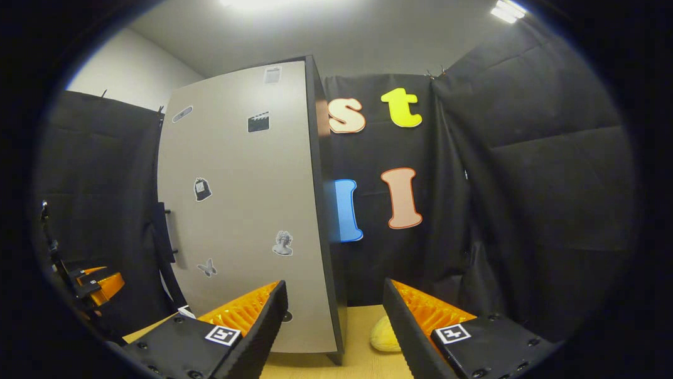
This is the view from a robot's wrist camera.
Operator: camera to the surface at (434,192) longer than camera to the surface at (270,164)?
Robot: Yes
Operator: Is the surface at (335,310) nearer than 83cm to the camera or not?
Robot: Yes
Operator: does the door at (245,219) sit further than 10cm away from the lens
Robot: Yes
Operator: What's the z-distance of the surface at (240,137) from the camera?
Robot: Approximately 34.6cm
